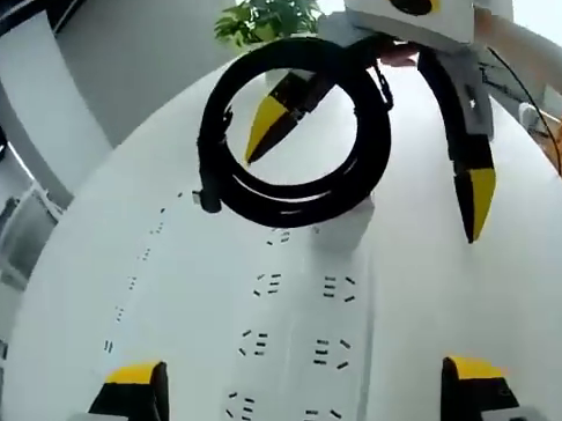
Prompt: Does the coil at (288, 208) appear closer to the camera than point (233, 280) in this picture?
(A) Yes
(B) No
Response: A

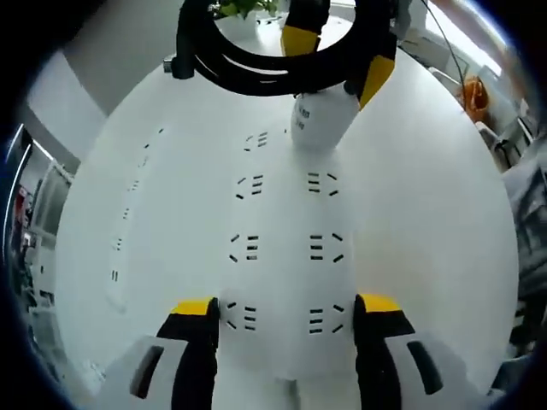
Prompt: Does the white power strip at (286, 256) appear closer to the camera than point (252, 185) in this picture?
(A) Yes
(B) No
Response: A

